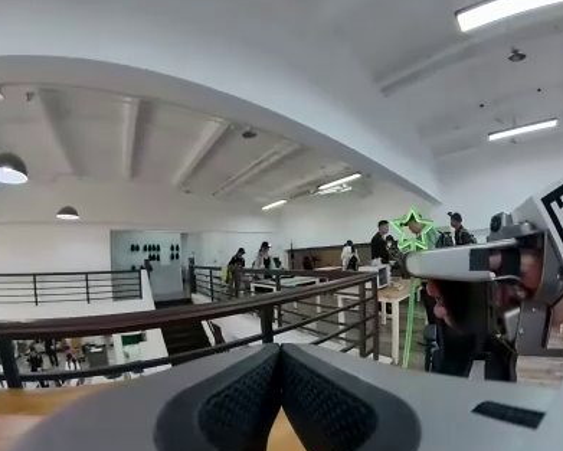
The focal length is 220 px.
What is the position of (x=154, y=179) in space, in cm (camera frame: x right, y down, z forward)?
(-336.8, -125.6, 529.5)

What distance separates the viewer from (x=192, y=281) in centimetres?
568.5

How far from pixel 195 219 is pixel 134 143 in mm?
2784

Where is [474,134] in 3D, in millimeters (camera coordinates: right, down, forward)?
(3691, -1797, 3213)

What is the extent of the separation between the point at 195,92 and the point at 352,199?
4.704m

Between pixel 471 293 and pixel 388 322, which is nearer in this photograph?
pixel 471 293

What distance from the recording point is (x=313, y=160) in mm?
4647

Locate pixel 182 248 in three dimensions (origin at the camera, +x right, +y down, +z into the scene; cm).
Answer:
(-295.7, 66.9, 611.8)

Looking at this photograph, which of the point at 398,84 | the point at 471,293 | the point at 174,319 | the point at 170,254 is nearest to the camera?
the point at 471,293

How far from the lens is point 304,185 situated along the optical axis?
17.269 ft

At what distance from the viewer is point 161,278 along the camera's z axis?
5.825 m

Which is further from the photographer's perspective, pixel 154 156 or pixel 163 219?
pixel 163 219

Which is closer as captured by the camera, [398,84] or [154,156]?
[398,84]

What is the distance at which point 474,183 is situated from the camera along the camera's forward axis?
3.447 metres

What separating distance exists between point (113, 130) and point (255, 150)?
2782mm

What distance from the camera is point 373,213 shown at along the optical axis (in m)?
4.824

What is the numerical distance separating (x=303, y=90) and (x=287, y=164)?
336.8 centimetres

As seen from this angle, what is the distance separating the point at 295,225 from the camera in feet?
19.779

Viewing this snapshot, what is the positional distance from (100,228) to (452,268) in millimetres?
6372

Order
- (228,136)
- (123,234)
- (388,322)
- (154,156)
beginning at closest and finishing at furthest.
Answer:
1. (388,322)
2. (228,136)
3. (154,156)
4. (123,234)

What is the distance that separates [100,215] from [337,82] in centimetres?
574.0

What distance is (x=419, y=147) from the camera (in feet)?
10.622

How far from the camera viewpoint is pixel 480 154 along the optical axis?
336.7cm
